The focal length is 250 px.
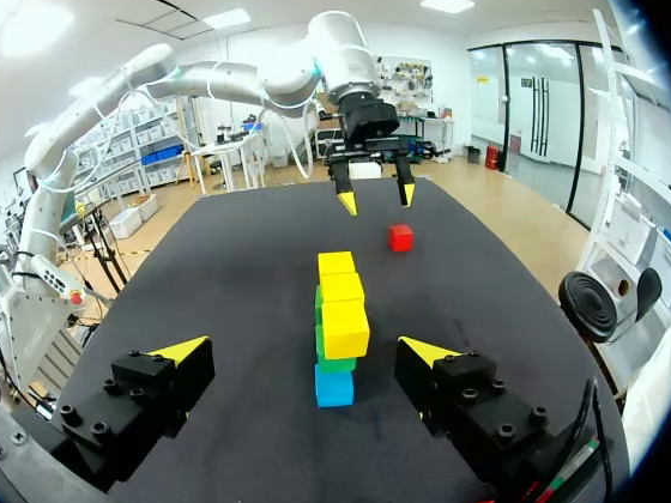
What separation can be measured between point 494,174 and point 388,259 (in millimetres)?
4097

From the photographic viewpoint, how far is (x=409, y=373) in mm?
89

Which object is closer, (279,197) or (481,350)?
(481,350)

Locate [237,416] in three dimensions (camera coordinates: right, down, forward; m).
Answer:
(-0.083, 0.147, 0.178)

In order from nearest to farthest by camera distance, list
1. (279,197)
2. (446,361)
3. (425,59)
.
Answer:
(446,361)
(279,197)
(425,59)

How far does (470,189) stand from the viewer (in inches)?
108.13

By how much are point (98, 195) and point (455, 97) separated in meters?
5.231

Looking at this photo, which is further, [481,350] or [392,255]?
[392,255]

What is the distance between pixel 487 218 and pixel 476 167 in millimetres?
2090

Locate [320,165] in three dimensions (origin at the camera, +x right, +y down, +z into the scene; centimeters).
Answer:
(-21.2, -129.4, 367.8)

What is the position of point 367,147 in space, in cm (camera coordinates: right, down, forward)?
(5.1, -16.0, 36.9)

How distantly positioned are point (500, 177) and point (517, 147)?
764mm

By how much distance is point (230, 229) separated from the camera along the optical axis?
0.477 metres

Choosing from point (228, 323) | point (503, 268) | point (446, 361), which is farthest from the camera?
point (503, 268)

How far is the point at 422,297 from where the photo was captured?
0.989 ft

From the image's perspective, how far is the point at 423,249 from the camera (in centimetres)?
39.0

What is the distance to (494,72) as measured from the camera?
2.920 m

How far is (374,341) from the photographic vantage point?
0.824ft

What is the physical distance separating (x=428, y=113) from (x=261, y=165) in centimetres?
302.2

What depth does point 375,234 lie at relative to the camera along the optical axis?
0.437m

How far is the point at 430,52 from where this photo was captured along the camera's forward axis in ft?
10.590

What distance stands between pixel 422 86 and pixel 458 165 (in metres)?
1.573

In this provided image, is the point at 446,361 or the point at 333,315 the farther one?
the point at 333,315
